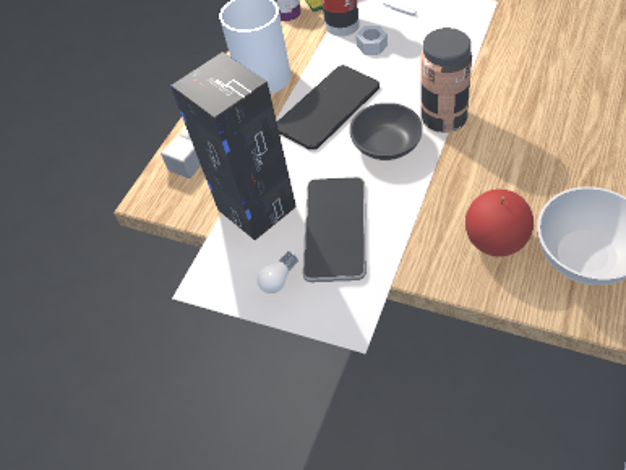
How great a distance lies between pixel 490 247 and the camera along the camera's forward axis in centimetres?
72.6

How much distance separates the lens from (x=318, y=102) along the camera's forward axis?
92.6cm

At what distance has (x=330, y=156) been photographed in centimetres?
87.9

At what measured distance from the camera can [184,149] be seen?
86.8 cm

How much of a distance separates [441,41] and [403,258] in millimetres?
257

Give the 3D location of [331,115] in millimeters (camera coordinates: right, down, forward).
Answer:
(25, -156, 909)

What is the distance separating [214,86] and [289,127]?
233mm

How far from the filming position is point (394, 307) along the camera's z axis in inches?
57.46

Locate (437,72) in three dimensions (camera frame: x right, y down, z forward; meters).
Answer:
(0.144, -0.190, 0.796)

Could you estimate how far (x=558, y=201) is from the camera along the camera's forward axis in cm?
74.7

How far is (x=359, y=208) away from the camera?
815 mm

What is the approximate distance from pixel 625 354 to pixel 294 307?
34.9cm

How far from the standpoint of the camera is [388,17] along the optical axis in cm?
102.8
